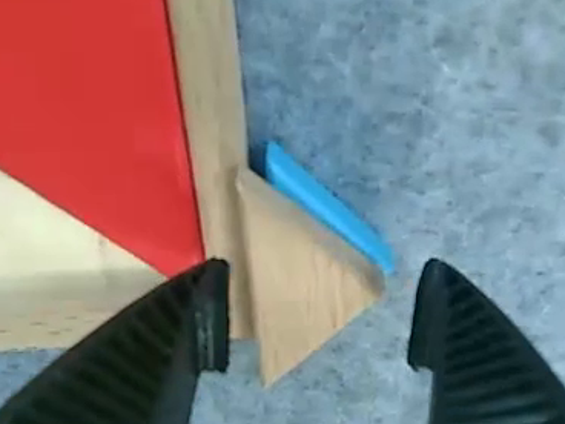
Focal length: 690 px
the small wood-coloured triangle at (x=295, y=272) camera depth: 12.9 cm
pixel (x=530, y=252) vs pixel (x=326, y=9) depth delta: 2.8 cm
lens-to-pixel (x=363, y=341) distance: 15.6 cm
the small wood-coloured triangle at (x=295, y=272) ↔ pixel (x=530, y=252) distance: 5.0 cm
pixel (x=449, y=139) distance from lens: 12.8 cm
